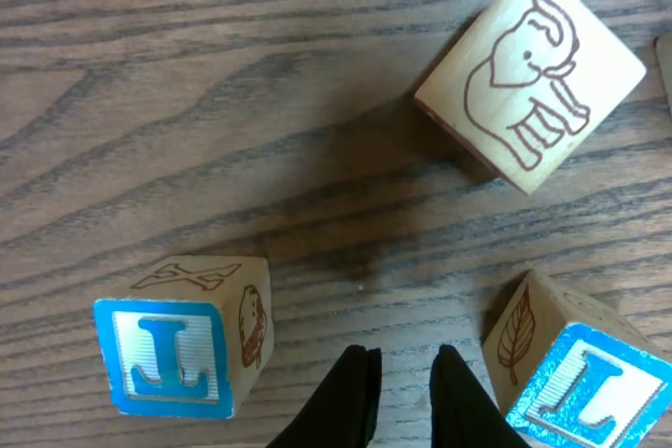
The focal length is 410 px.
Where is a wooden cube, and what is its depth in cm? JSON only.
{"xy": [184, 325], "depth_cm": 8.8}
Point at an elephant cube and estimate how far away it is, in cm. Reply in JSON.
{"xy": [538, 72], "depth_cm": 7.2}
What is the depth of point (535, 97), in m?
0.07
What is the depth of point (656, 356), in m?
0.09
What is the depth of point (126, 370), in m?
0.09
